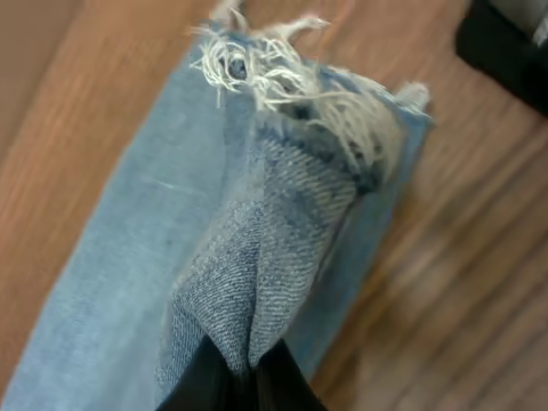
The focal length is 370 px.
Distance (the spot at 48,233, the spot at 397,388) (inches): 9
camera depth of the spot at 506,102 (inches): 6
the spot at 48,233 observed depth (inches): 9
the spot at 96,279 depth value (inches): 9
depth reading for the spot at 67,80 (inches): 9
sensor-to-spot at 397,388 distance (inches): 6
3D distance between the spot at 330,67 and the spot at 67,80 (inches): 7
